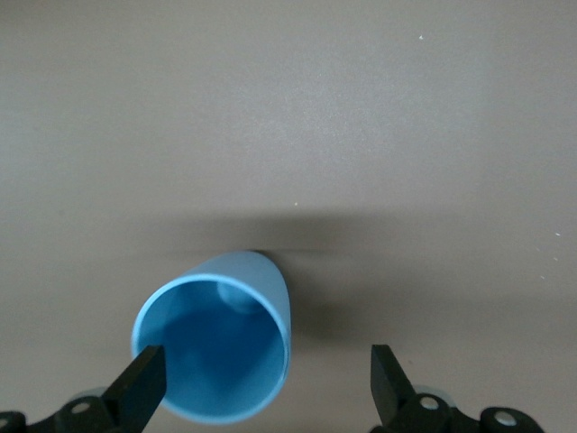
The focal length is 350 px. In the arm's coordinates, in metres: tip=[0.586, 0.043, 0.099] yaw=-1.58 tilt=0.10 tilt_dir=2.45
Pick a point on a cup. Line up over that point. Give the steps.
Cup: pixel (216, 347)
Going straight down, the gripper lands at: (282, 295)
Offset right in the image ≈ -0.045 m
Offset up in the image ≈ -0.033 m
Image right, in the arm's axes = (cos(yaw), sin(yaw)) = (cos(-1.58), sin(-1.58)) = (-0.009, -1.000)
Image up, in the arm's axes = (-sin(yaw), cos(yaw)) = (1.000, -0.009)
Move = offset right × image right + offset up × image up = -0.045 × (-0.009, -1.000) + (-0.033) × (1.000, -0.009) = (-0.033, 0.045) m
New position = tip + move = (0.586, 0.043) + (-0.033, 0.045) = (0.553, 0.088) m
Length of the move = √((-0.033)² + 0.045²) = 0.056 m
Lined up before the move (within 0.02 m)? 0.056 ≥ 0.02, so no
